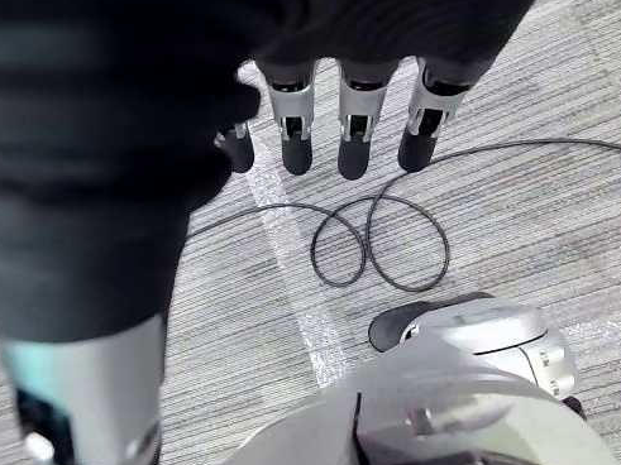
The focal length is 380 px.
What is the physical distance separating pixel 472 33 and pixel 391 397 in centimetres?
11.9

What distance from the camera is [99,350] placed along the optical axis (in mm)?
63

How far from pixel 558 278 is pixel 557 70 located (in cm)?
29.6

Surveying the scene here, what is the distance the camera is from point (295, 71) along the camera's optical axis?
0.429 ft

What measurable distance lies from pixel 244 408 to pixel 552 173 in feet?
1.954

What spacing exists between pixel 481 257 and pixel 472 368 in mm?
412

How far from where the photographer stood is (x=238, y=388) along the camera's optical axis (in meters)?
0.658

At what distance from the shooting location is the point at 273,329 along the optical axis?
66.1cm

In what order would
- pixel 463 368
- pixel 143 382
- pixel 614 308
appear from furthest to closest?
pixel 614 308 > pixel 463 368 > pixel 143 382

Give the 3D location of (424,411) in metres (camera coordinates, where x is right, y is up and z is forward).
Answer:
(0.038, -0.060, 0.133)

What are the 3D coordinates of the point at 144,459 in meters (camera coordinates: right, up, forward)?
(-0.034, -0.046, 0.076)

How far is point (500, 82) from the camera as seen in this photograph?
58.5 centimetres

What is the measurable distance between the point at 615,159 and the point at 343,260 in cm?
39.4

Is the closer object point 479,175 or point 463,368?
point 463,368

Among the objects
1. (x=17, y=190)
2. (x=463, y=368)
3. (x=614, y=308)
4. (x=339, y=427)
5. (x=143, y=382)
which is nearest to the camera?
(x=17, y=190)

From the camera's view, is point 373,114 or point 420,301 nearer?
point 373,114

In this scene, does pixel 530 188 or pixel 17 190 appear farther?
pixel 530 188

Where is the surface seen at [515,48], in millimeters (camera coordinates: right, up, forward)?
(303, 273, 589)

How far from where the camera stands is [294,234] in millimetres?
680

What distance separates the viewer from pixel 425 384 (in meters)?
0.153

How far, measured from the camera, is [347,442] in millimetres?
123

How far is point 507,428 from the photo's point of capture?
0.125 metres

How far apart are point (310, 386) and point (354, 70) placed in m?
0.591
